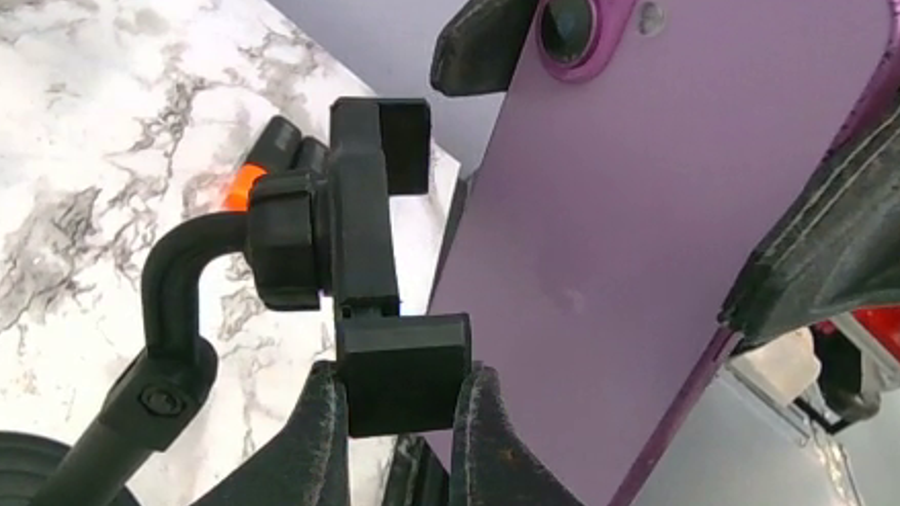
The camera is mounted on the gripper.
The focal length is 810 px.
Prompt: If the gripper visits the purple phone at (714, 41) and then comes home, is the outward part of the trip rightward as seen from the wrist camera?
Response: Yes

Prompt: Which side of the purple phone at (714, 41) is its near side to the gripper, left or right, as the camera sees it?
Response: Left

